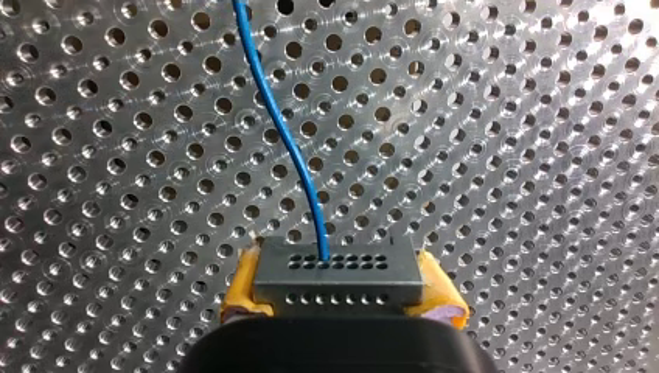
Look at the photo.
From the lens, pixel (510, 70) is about 0.252 metres away.
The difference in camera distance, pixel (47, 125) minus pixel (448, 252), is -0.061 metres.
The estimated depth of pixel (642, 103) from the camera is 0.266 metres.
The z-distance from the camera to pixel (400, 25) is 0.233 metres.
